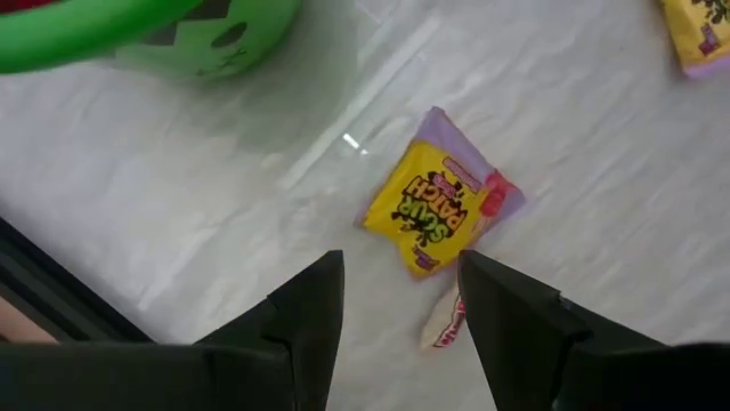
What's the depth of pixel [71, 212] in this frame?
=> I'd say 20.4 cm.
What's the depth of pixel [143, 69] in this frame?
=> I'd say 13.7 cm.
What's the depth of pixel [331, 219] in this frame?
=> I'd say 20.9 cm.
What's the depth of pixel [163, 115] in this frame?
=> I'd say 20.2 cm.
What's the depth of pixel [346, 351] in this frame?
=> I'd say 21.5 cm.
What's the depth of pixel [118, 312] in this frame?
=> I'd say 20.9 cm.
